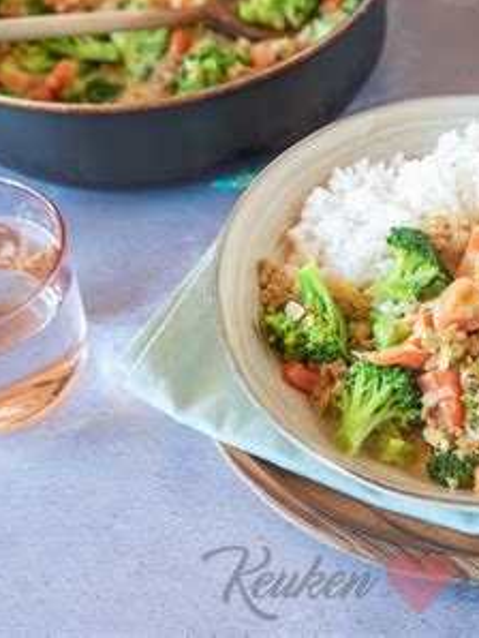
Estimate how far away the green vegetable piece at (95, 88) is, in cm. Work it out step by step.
Edge pixels: (64, 90), (121, 90)
Actual span: about 2.5 cm
Span in pixels = 121 - 64 = 57 px
Focal length: about 1490 px
Depth = focal length * actual span / span in pixels = 1490 * 2.5 / 57 = 65.4 cm
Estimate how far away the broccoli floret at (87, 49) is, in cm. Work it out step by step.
Edge pixels: (50, 49), (119, 49)
Actual span: about 3.1 cm
Span in pixels = 119 - 50 = 69 px
Depth = focal length * actual span / span in pixels = 1490 * 3.1 / 69 = 66.9 cm
